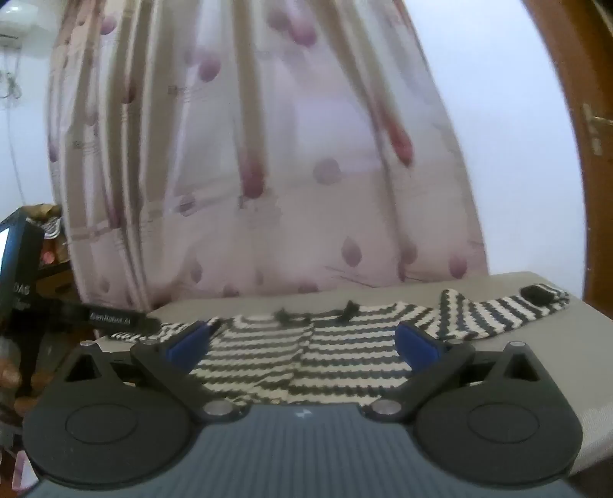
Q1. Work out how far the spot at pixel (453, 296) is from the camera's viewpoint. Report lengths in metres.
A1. 0.499

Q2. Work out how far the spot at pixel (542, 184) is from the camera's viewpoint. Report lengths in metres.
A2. 0.628

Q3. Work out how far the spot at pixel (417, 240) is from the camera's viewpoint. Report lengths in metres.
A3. 0.734

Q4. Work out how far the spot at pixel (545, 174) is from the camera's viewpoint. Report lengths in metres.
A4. 0.618

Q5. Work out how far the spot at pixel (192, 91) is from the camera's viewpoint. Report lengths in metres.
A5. 0.816

